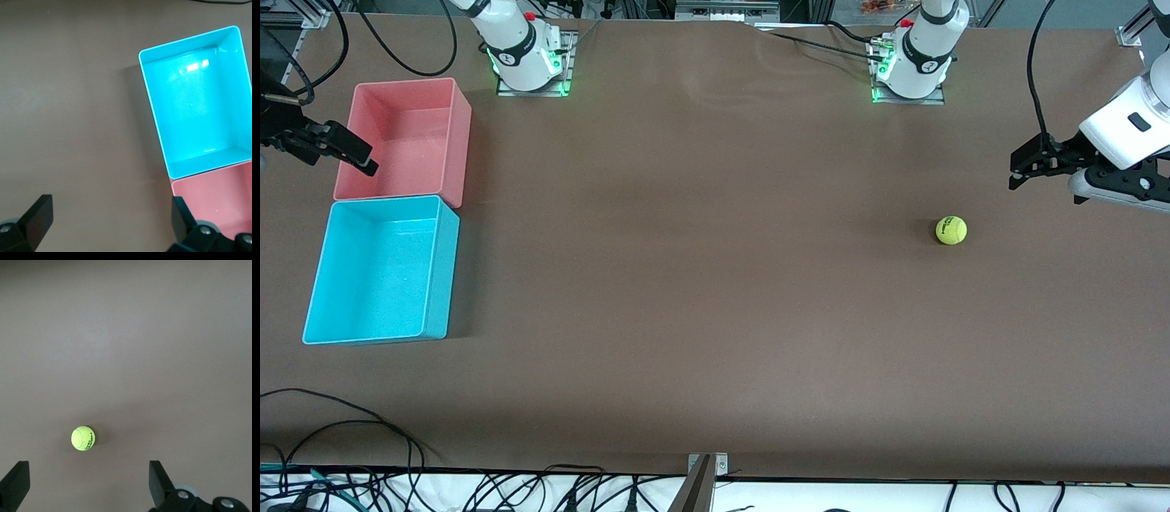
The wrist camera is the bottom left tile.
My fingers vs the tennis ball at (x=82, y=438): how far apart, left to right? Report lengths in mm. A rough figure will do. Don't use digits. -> forty-four millimetres left
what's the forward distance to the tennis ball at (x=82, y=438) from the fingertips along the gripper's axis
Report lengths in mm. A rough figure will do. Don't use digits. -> three hundred seventy-two millimetres
